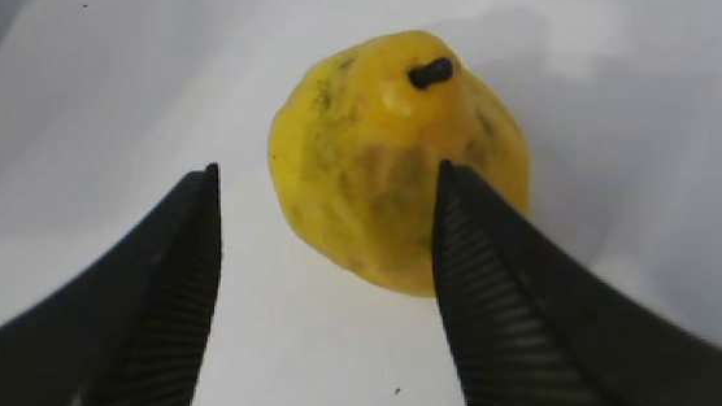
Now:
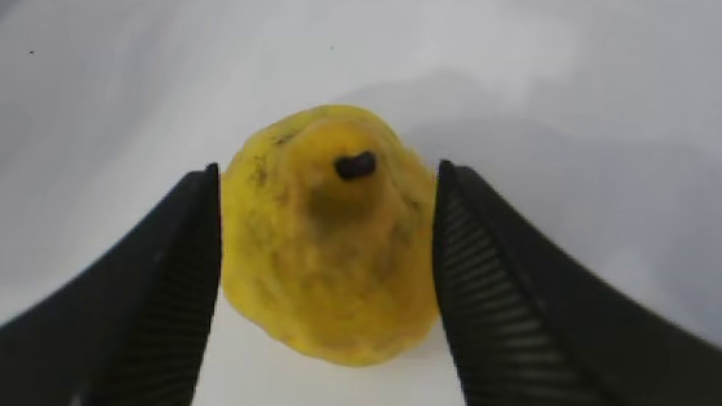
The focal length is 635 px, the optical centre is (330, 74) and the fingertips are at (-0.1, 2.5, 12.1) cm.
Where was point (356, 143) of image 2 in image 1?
[429, 51]
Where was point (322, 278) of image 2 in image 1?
[393, 198]
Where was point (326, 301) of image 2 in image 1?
[398, 224]
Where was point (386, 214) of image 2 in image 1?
[462, 126]
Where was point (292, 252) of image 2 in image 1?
[362, 171]
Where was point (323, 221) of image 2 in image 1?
[395, 134]
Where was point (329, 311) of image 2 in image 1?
[400, 236]
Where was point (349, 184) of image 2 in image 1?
[423, 93]
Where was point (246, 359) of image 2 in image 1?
[312, 293]
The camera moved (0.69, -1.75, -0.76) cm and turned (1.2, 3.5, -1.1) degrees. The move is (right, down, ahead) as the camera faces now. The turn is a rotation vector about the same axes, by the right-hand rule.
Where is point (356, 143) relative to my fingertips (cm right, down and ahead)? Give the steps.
Match in image 1: (429, 51)
Lens distortion: small
Without the rotation = (429, 51) rotated by (-1.2, -3.5, 1.1) degrees = (390, 66)
Disparity in y = 66 - 143 = -77 px
Pixels from centre = 66 - 74 = -8 px
Depth = (focal length * move down - pixels from centre * move ahead) / disparity = (635 * (-1.75) - (-8) * (-0.76)) / (-77) = (-1111.25 - 6.08) / (-77) = -1117.33 / (-77) = 14.5 cm
Right of the camera = (x - centre x) * depth / focal length = (356 - 330) * 14.5 / 635 = 0.6 cm
Down from the camera = (y - centre y) * depth / focal length = (143 - 74) * 14.5 / 635 = 1.6 cm
Offset = (right, down, depth) - fingertips = (0.6, 1.6, 14.5) - (-0.1, 2.5, 12.1) = (0.7, -0.9, 2.4) cm
Is that point where the fingertips would close? no
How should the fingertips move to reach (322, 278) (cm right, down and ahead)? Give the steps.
Match in image 1: (393, 198)
Lens distortion: small
Without the rotation = (393, 198) rotated by (-1.2, -3.5, 1.1) degrees = (352, 212)
Disparity in y = 212 - 278 = -66 px
Pixels from centre = 212 - 74 = 138 px
Depth = (focal length * move down - pixels from centre * move ahead) / disparity = (635 * (-1.75) - 138 * (-0.76)) / (-66) = (-1111.25 - (-104.88)) / (-66) = -1006.37 / (-66) = 15.2 cm
Right of the camera = (x - centre x) * depth / focal length = (322 - 330) * 15.2 / 635 = -0.2 cm
Down from the camera = (y - centre y) * depth / focal length = (278 - 74) * 15.2 / 635 = 4.9 cm
Offset = (right, down, depth) - fingertips = (-0.2, 4.9, 15.2) - (-0.1, 2.5, 12.1) = (-0.1, 2.4, 3.1) cm
Is that point where the fingertips would close? no
